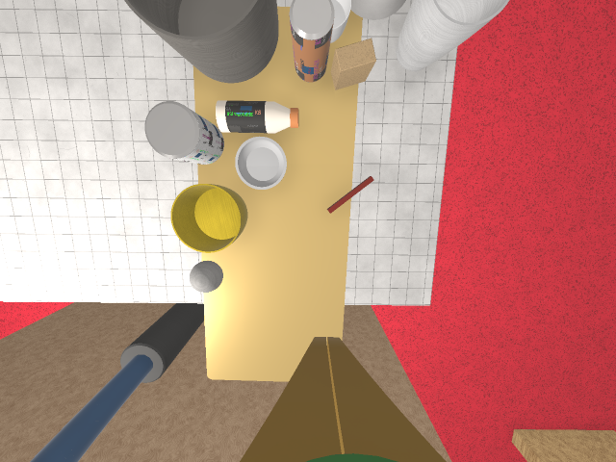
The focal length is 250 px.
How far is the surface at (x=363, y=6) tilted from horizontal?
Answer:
89°.
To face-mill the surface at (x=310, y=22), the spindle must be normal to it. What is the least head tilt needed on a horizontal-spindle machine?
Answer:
90°.
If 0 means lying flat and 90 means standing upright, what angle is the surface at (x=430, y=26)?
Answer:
87°.
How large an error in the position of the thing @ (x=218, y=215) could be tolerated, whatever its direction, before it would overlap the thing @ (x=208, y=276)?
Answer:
3 centimetres.
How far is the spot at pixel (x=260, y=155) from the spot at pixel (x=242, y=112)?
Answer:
8 centimetres.
